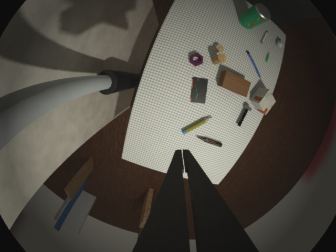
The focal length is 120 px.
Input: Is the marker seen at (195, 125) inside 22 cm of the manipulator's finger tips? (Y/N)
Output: N
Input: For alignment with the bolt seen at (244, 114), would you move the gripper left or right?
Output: right
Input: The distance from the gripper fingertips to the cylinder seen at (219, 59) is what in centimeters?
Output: 30.7 cm
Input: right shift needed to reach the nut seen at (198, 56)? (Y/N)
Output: Y
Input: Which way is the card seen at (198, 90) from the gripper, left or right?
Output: right
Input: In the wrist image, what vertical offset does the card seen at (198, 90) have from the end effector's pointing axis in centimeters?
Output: up 1.9 cm
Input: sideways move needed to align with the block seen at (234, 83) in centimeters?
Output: right 19.5 cm
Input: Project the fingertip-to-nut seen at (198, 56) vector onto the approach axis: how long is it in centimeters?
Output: 30.2 cm
